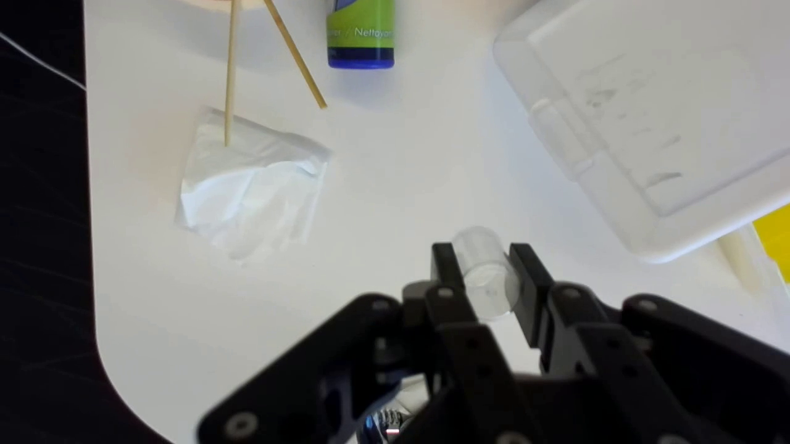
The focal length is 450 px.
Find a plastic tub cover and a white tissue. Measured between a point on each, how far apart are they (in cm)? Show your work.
Plastic tub cover: at (679, 123), depth ≈ 30.1 cm
White tissue: at (253, 178), depth ≈ 38.8 cm
Offset in the image plane ≈ 31.2 cm
Depth offset = 38.8 − 30.1 = 8.7 cm
Total distance = √(offset in the image plane² + depth offset²) = √(31.2² + 8.7²) = 32.4 cm
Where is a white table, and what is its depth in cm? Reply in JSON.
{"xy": [383, 197], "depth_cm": 40.5}
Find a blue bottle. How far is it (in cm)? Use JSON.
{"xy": [361, 44], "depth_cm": 31.6}
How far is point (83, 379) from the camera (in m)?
1.523
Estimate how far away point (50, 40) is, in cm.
111.0
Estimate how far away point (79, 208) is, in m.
1.285
